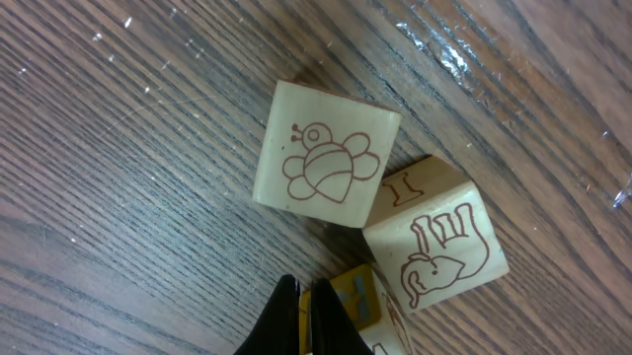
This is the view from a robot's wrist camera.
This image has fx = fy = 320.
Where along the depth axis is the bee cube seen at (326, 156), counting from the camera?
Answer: about 3.0 in
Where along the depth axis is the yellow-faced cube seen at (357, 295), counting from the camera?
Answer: about 4.1 in
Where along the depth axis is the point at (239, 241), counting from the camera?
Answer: about 4.6 in
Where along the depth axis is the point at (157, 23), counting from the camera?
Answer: about 3.8 in
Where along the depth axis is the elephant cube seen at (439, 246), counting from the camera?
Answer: about 3.2 in
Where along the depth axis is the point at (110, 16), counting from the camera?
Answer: about 3.7 in
